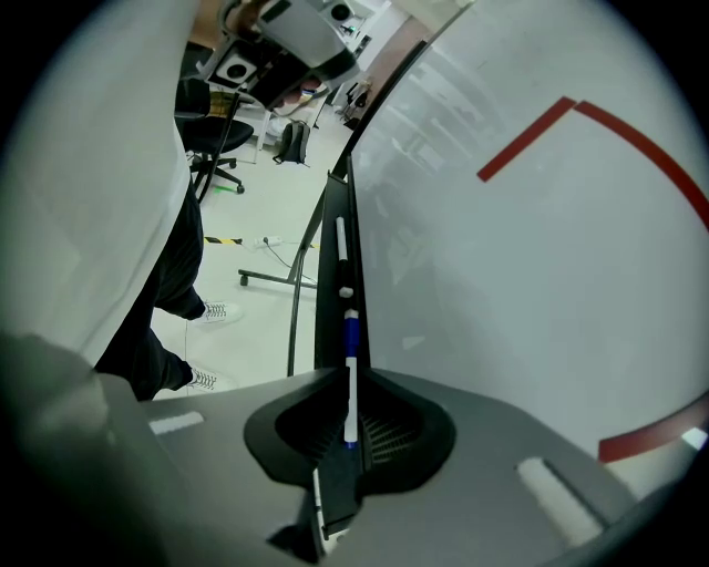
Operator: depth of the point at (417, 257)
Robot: Roughly 11.4 centimeters
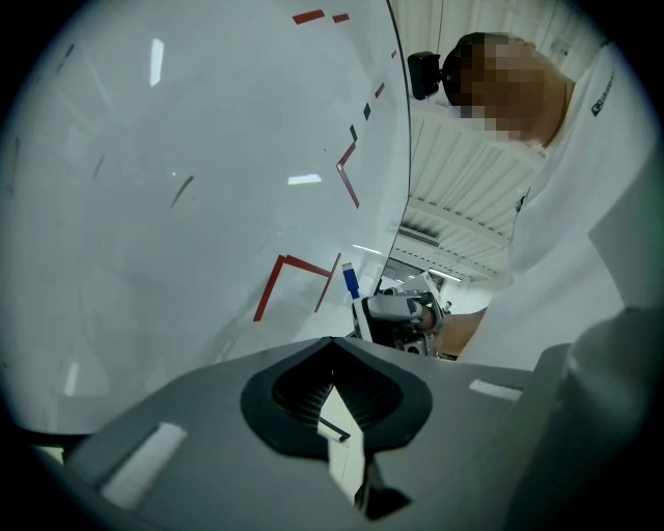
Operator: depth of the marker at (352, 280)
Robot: Roughly 17.8 centimeters
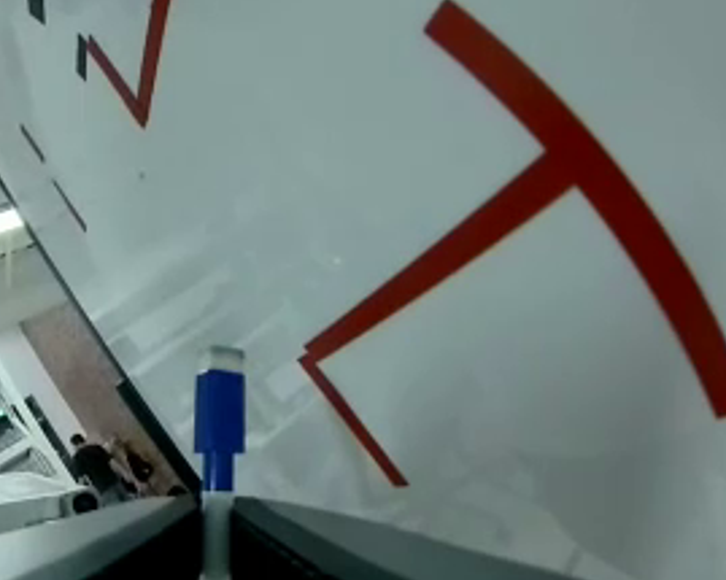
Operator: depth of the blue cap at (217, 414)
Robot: Roughly 11.6 centimeters
